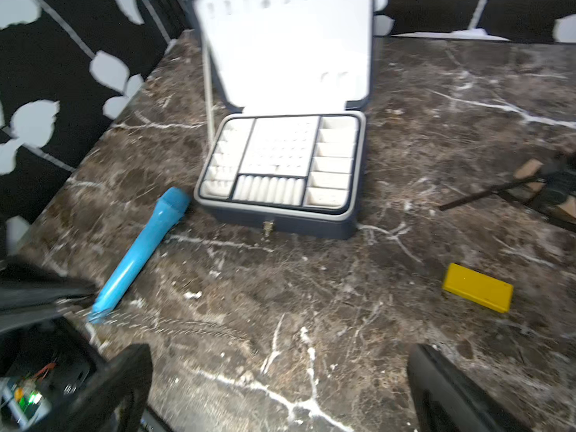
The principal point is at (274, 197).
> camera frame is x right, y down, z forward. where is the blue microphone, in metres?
(-0.219, 0.073, 0.435)
